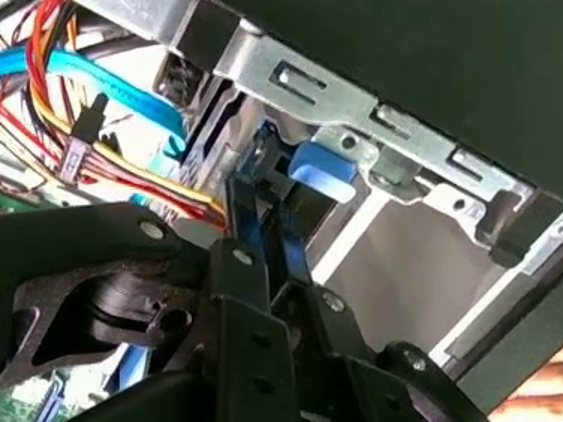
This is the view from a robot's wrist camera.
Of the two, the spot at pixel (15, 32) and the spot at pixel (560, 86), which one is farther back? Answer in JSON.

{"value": "spot at pixel (15, 32)"}

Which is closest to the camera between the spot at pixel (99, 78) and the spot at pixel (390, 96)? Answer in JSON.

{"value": "spot at pixel (390, 96)"}

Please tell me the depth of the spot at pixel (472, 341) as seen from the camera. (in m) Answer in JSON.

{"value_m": 0.171}

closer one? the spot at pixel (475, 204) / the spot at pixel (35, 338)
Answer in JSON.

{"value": "spot at pixel (35, 338)"}

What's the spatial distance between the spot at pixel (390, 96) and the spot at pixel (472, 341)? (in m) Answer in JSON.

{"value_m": 0.081}

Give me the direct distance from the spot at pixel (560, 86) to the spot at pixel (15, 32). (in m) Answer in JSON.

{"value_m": 0.229}

